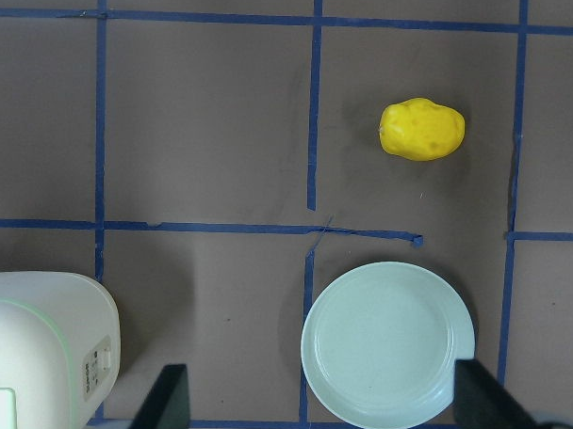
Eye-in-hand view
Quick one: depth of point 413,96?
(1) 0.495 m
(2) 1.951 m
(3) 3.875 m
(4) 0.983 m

1

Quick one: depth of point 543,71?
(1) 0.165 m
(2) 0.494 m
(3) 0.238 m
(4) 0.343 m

2

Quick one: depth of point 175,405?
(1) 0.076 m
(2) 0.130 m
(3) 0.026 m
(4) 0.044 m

2

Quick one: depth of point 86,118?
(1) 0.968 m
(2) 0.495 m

2

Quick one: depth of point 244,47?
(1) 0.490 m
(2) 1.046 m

1

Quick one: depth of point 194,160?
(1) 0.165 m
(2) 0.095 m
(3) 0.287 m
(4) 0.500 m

4

